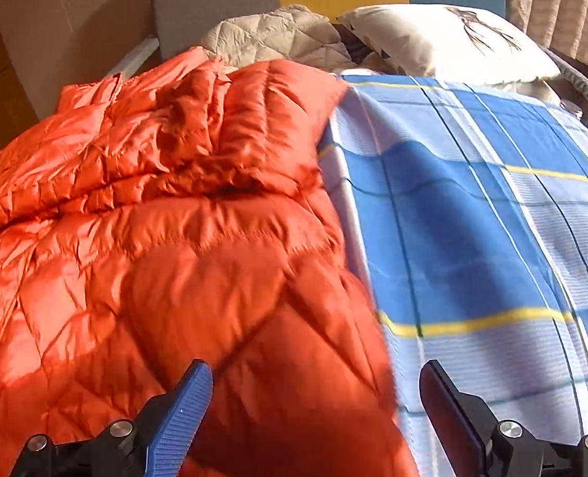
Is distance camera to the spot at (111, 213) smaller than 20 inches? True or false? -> true
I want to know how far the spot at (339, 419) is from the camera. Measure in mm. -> 100 millimeters or so.
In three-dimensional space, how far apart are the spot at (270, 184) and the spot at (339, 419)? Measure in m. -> Close to 0.136 meters.
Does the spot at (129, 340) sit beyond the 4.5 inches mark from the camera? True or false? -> true
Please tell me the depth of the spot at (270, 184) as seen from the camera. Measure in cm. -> I'd estimate 19.2 centimeters.
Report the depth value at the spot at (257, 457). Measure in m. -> It's about 0.102 meters away.
